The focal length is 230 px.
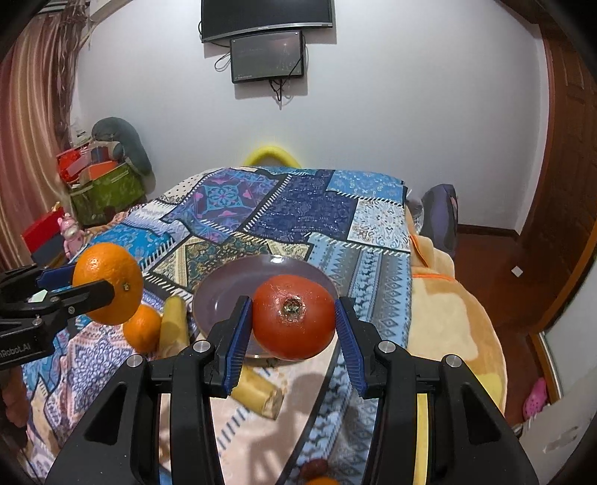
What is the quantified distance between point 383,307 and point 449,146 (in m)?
1.366

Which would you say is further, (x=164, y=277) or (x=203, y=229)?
(x=203, y=229)

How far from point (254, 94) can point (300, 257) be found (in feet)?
3.729

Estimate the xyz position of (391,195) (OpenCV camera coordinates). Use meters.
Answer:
(0.233, -0.120, 0.493)

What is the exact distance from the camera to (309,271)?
346mm

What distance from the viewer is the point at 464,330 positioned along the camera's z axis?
23.7 centimetres

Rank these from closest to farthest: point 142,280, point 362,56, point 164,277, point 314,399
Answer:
point 142,280 < point 314,399 < point 164,277 < point 362,56

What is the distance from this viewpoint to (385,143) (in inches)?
45.63

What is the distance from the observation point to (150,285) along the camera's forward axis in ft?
1.059

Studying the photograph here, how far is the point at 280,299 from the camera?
112mm

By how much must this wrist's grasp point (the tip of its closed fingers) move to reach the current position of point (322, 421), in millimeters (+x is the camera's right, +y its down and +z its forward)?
(30, 134, 48)

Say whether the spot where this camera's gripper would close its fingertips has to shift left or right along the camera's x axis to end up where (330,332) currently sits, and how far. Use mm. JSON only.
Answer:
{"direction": "right", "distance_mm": 19}

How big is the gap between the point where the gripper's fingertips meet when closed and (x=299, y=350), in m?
0.027

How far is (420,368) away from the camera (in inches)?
2.59

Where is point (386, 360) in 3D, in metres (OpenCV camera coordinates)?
(0.033, 0.040, 0.069)

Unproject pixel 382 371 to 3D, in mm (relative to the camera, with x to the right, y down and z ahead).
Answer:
(31, 43, 67)

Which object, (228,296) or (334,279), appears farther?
(334,279)

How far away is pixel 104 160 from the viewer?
106.7 cm

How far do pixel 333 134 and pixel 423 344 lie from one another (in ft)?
3.987

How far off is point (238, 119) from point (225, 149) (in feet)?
0.684

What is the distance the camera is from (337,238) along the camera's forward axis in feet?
1.396

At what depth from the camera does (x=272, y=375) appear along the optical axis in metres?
0.219

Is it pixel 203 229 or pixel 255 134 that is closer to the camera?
pixel 203 229

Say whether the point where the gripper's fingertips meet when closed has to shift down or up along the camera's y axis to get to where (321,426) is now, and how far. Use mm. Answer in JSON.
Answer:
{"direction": "down", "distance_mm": 137}

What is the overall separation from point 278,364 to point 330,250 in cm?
22.8

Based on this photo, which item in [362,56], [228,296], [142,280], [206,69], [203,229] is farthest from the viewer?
[206,69]

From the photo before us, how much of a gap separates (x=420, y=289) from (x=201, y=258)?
365 mm
